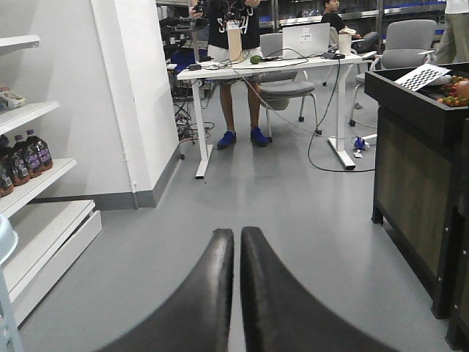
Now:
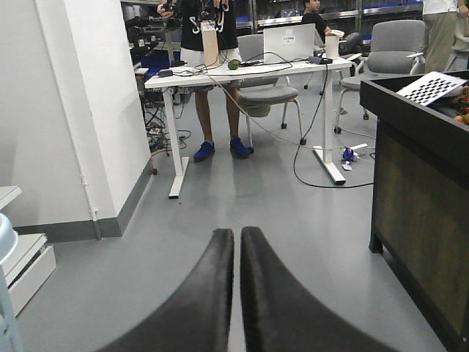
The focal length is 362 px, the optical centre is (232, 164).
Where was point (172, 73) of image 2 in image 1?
[200, 67]
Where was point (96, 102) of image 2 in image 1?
[137, 90]
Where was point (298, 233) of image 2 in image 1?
[309, 207]
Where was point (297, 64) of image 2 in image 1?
[312, 59]
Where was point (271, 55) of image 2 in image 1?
[289, 51]
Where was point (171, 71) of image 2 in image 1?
[200, 65]
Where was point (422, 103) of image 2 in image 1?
[413, 89]
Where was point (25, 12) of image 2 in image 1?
[83, 12]
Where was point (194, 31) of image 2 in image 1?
[220, 30]
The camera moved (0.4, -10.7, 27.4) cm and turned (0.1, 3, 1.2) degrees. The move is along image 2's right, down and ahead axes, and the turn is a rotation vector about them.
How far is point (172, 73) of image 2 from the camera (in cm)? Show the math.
Match in image 1: (200, 67)
Lens distortion: small
With the camera's turn undone = (200, 67) rotated by (-0.1, -3, -1.2) degrees = (179, 68)
Shift in x = 179 - 172 = 7 px, too small to triangulate
Depth by eye ≈ 234.7 cm
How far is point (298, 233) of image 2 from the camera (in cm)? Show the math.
Match in image 1: (309, 207)
Lens distortion: small
With the camera's turn undone = (309, 207) rotated by (-0.1, -3, -1.2) degrees = (290, 206)
Shift in y = 206 - 233 = -27 px
Pixels from centre = 206 - 164 = 42 px
Depth = (focal length × move down - pixels from centre × move ahead) / shift = (362 × (-10.7) - 42 × 27.4) / (-27) = (-3873.4 - 1150.8) / (-27) = -5024.2 / (-27) = 186.1 cm
